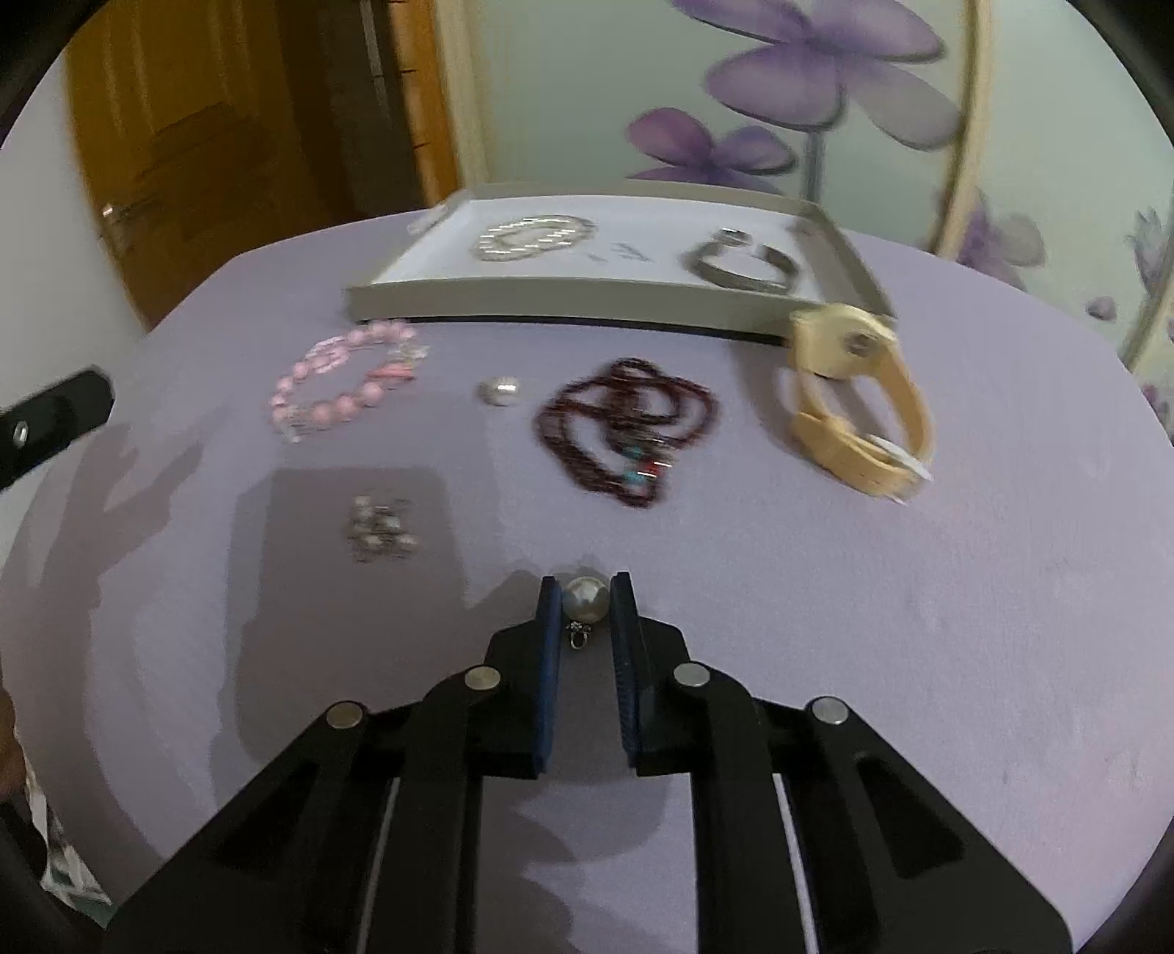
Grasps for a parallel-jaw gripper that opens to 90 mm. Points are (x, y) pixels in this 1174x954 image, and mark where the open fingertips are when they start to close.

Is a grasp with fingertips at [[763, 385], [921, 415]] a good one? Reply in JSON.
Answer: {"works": true}

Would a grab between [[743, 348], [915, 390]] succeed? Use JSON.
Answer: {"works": true}

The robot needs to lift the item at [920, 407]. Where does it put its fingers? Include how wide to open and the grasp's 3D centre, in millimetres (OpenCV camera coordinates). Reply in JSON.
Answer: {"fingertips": [[755, 390], [933, 425]], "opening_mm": 85, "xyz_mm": [107, -28, 158]}

